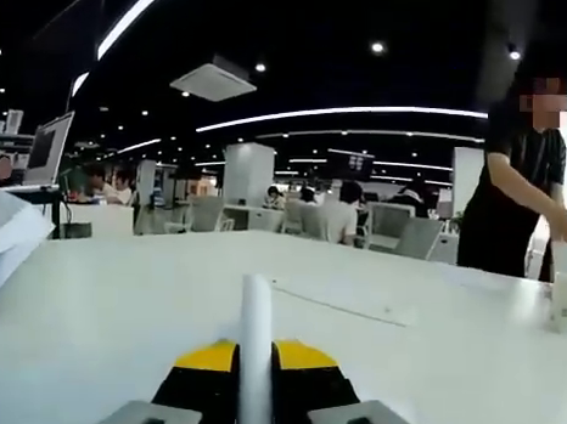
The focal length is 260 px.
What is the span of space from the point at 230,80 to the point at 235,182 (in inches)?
121.43

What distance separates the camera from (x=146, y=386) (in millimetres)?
131

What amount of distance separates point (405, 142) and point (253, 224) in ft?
13.121

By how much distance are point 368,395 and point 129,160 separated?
6166 mm

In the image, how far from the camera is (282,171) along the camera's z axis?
5.776 meters

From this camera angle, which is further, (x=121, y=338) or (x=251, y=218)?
(x=251, y=218)

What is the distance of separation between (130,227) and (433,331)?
2.161m

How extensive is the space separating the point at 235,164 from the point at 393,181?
3.670 metres

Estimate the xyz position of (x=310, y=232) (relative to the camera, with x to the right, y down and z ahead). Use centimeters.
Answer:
(26.7, 19.9, 248.4)

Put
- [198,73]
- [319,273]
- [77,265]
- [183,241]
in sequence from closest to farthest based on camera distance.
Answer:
1. [77,265]
2. [319,273]
3. [183,241]
4. [198,73]

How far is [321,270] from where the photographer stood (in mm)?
554

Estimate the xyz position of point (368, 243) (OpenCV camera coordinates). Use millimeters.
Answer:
(774, 277, 2241)

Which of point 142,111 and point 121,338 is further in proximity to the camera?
point 142,111

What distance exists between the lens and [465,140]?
14.086 feet

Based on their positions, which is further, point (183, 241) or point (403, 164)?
point (403, 164)

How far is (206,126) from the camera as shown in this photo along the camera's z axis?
4946 mm

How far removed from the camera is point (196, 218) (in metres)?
2.651

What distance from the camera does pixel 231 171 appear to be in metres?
5.909

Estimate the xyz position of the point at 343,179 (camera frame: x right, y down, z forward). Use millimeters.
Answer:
(709, -388, 2945)

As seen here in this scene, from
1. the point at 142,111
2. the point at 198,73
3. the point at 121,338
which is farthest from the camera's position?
the point at 142,111

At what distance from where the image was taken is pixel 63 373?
0.349ft

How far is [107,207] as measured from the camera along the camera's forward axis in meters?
1.698

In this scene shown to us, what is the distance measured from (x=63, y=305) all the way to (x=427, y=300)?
547 mm
